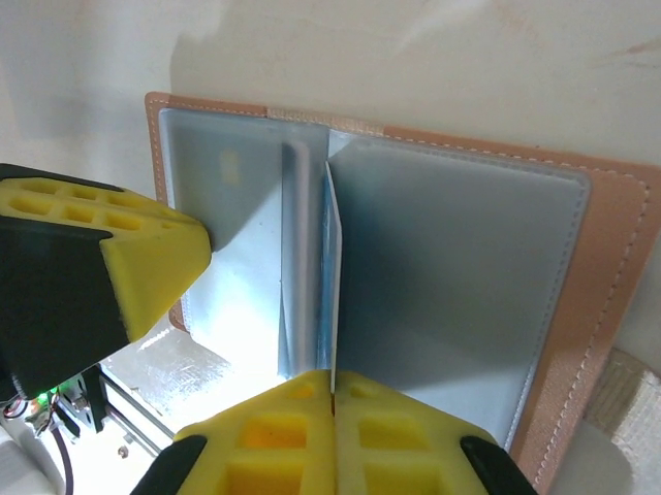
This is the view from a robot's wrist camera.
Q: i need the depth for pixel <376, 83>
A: Somewhere near 102 millimeters.
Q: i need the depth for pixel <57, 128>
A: Somewhere near 216 millimeters.
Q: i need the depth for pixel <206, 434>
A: Somewhere near 64 millimeters.
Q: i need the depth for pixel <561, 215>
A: Somewhere near 86 millimeters.
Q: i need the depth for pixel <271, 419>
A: Somewhere near 71 millimeters.
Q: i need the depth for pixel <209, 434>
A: Somewhere near 64 millimeters.
